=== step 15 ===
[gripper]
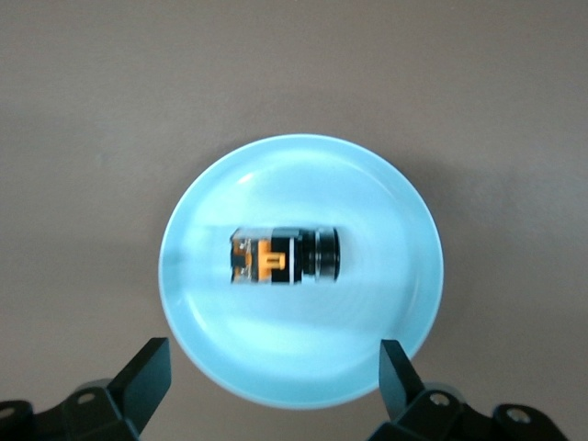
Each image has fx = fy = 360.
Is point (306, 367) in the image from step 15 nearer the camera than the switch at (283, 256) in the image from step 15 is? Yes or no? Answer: no
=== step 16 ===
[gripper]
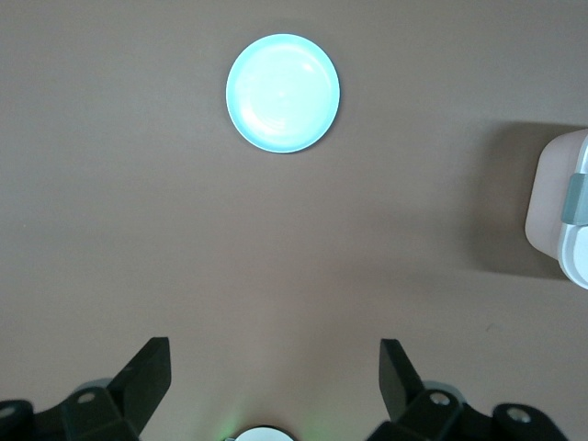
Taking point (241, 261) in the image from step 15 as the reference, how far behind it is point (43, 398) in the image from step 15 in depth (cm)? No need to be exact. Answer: about 5 cm
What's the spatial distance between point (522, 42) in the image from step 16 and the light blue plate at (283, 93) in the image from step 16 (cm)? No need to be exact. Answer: about 39 cm
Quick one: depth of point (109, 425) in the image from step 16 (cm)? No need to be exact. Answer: about 9 cm
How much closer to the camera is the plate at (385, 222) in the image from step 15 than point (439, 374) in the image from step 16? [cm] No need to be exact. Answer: 43 cm
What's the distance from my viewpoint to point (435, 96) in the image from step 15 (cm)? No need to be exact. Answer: about 23 cm
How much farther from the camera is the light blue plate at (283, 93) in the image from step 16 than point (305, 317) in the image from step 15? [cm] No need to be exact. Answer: 34 cm
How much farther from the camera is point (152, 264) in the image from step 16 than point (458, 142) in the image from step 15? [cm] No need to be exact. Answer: 42 cm
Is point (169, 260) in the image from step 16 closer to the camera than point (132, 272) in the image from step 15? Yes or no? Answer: no
